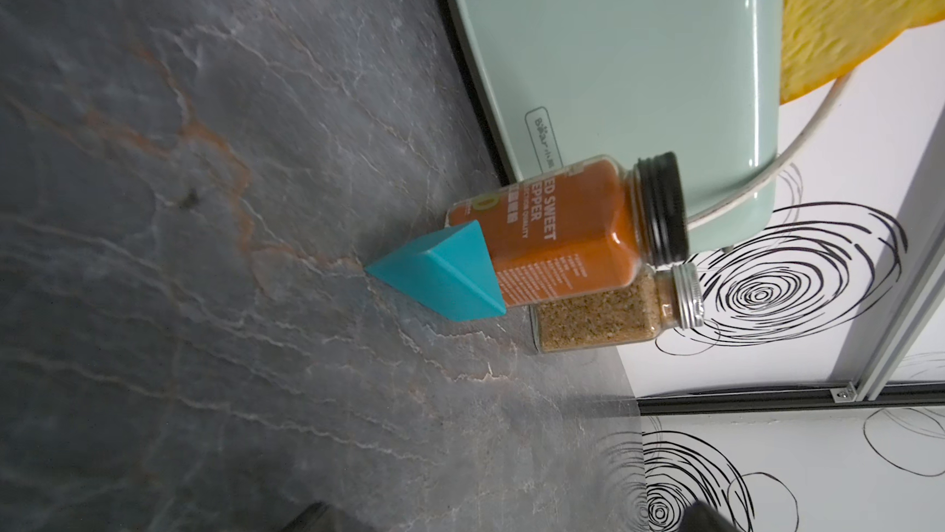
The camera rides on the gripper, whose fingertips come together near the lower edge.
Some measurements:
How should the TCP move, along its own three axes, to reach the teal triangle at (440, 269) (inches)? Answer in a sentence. Measured from the fingertips in the gripper frame, the teal triangle at (440, 269) lies 0.9 inches to the left, 1.6 inches up and 2.3 inches forward.
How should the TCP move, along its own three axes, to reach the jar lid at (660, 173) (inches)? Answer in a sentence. Measured from the fingertips in the gripper frame, the jar lid at (660, 173) lies 2.3 inches to the right, 2.7 inches up and 3.2 inches forward.
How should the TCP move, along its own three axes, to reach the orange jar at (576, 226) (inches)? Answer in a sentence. Measured from the fingertips in the gripper frame, the orange jar at (576, 226) lies 1.1 inches to the right, 2.0 inches up and 3.1 inches forward.
